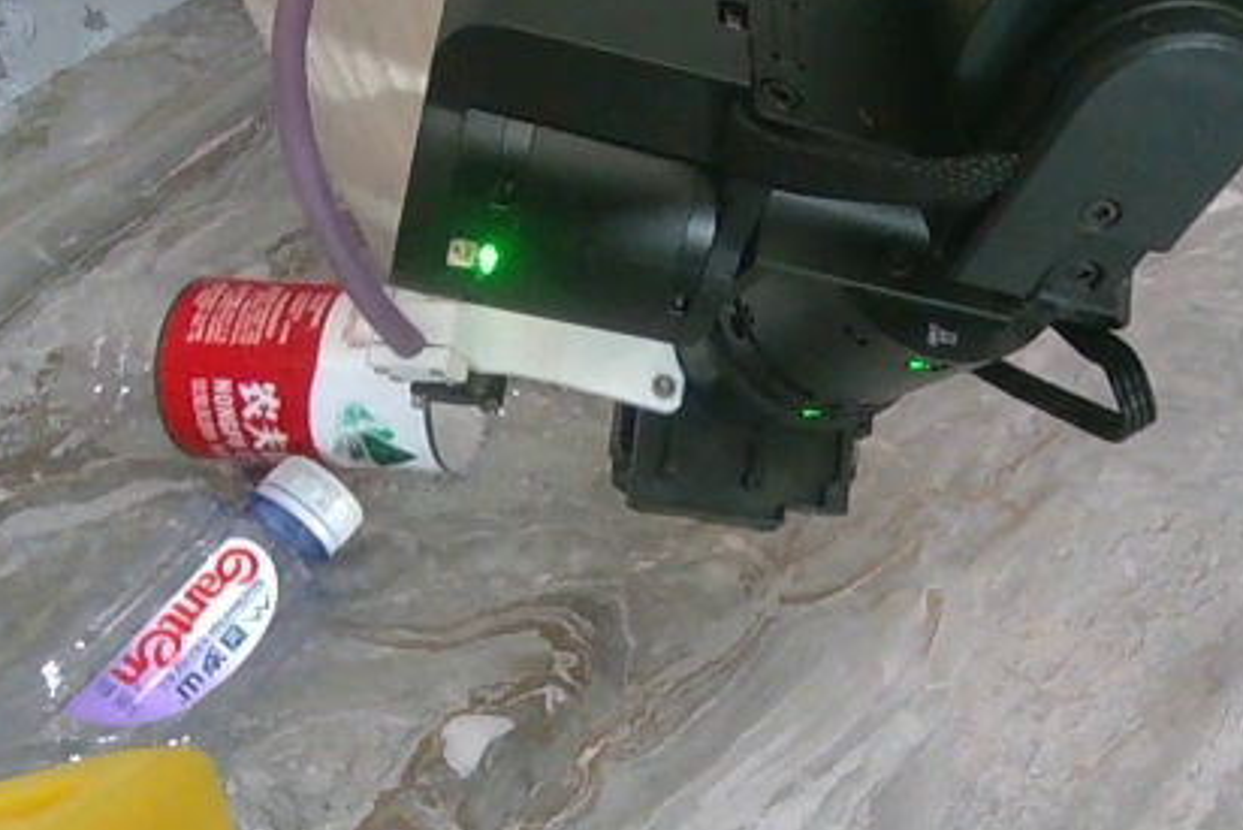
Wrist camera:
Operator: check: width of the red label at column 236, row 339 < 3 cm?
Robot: No
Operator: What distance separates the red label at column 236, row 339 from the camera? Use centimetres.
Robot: 37.8 cm
